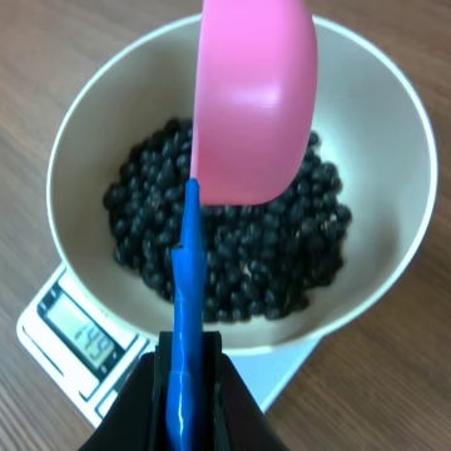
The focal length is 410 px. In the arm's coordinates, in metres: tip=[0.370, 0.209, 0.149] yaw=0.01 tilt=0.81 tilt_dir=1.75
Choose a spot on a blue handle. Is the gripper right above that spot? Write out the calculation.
Blue handle: at (184, 393)
Where the gripper would land: (186, 373)
Error right in the picture ~ 0.004 m
Error up in the picture ~ -0.004 m
Picture right, in the arm's axes = (cos(yaw), sin(yaw)) = (cos(0.01), sin(0.01)) = (1.000, 0.010)
Picture up, in the arm's axes = (-sin(yaw), cos(yaw)) = (-0.010, 1.000)
Move = error right * picture right + error up * picture up = 0.004 * (1.000, 0.010) + (-0.004) * (-0.010, 1.000) = (0.004, -0.004) m
Target = tip + move = (0.370, 0.209) + (0.004, -0.004) = (0.374, 0.205) m
Distance to move = sqrt(0.004**2 + (-0.004)**2) = 0.006 m
Lined up (within 0.02 m)? 0.006 < 0.02, so yes
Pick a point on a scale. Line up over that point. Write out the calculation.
Scale: at (84, 350)
Where the gripper would land: (186, 373)
Error right in the picture ~ -0.089 m
Error up in the picture ~ 0.016 m
Picture right, in the arm's axes = (cos(yaw), sin(yaw)) = (cos(0.01), sin(0.01)) = (1.000, 0.010)
Picture up, in the arm's axes = (-sin(yaw), cos(yaw)) = (-0.010, 1.000)
Move = error right * picture right + error up * picture up = -0.089 * (1.000, 0.010) + 0.016 * (-0.010, 1.000) = (-0.089, 0.015) m
Target = tip + move = (0.370, 0.209) + (-0.089, 0.015) = (0.281, 0.224) m
Distance to move = sqrt((-0.089)**2 + 0.015**2) = 0.090 m
Already lined up (within 0.02 m)? 0.090 >= 0.02, so no
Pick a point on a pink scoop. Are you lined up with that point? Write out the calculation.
Pink scoop: at (257, 57)
Where the gripper would land: (186, 373)
Error right in the picture ~ 0.021 m
Error up in the picture ~ 0.078 m
Picture right, in the arm's axes = (cos(yaw), sin(yaw)) = (cos(0.01), sin(0.01)) = (1.000, 0.010)
Picture up, in the arm's axes = (-sin(yaw), cos(yaw)) = (-0.010, 1.000)
Move = error right * picture right + error up * picture up = 0.021 * (1.000, 0.010) + 0.078 * (-0.010, 1.000) = (0.020, 0.078) m
Target = tip + move = (0.370, 0.209) + (0.020, 0.078) = (0.390, 0.287) m
Distance to move = sqrt(0.020**2 + 0.078**2) = 0.081 m
Lined up (within 0.02 m)? 0.081 >= 0.02, so no
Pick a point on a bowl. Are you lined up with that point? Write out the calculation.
Bowl: at (371, 124)
Where the gripper would land: (186, 373)
Error right in the picture ~ 0.075 m
Error up in the picture ~ 0.114 m
Picture right, in the arm's axes = (cos(yaw), sin(yaw)) = (cos(0.01), sin(0.01)) = (1.000, 0.010)
Picture up, in the arm's axes = (-sin(yaw), cos(yaw)) = (-0.010, 1.000)
Move = error right * picture right + error up * picture up = 0.075 * (1.000, 0.010) + 0.114 * (-0.010, 1.000) = (0.074, 0.115) m
Target = tip + move = (0.370, 0.209) + (0.074, 0.115) = (0.444, 0.324) m
Distance to move = sqrt(0.074**2 + 0.115**2) = 0.137 m
Lined up (within 0.02 m)? 0.137 >= 0.02, so no
